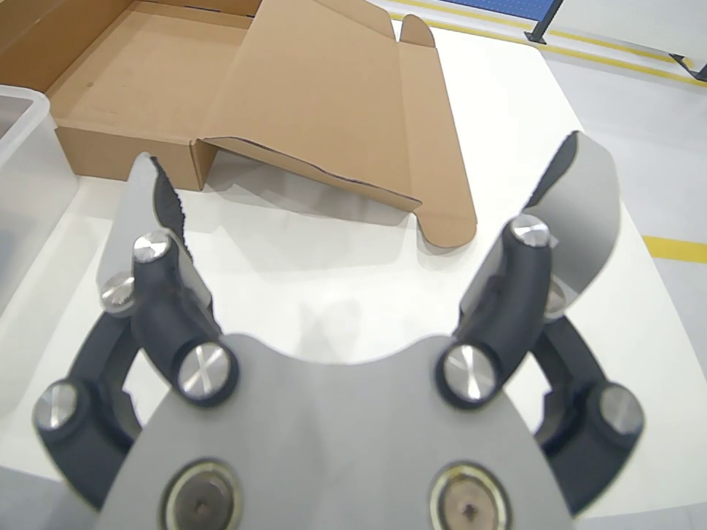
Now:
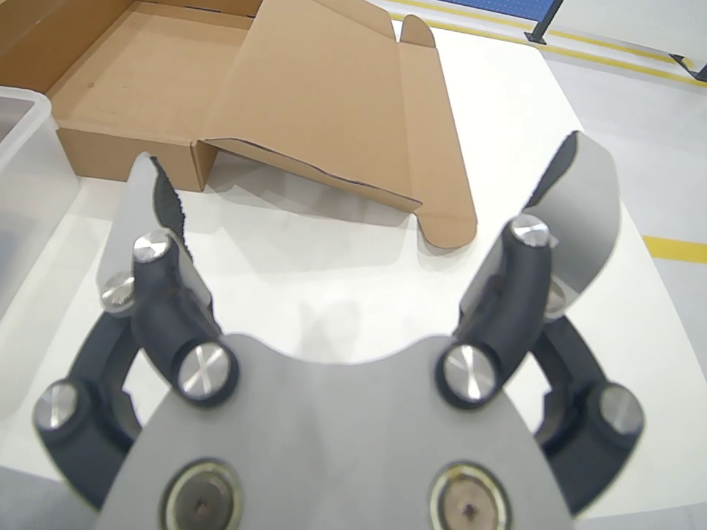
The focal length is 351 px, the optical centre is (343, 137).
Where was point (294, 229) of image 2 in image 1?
[293, 229]
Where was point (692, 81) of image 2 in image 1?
[692, 81]
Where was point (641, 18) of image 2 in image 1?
[641, 18]
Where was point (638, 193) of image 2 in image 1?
[638, 193]
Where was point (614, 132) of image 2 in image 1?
[614, 132]
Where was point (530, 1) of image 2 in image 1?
[530, 1]
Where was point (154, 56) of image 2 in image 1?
[154, 55]
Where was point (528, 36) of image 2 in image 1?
[528, 35]
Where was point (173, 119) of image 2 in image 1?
[173, 118]
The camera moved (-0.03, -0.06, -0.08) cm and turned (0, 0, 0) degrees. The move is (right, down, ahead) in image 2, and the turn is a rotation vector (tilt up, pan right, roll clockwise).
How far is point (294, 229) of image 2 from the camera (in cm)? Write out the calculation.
Same point in image 1: (293, 229)
Lens distortion: small
Corrected for the turn = (293, 229) rotated by (0, 0, 0) degrees = (293, 229)
Shift in x = 293 − 294 = -1 px, too small to triangulate
Depth by eye ≈ 30.7 cm
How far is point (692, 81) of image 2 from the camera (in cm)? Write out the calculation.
Same point in image 1: (692, 81)
Lens distortion: too large to triangulate
Depth by eye ≈ 238.9 cm
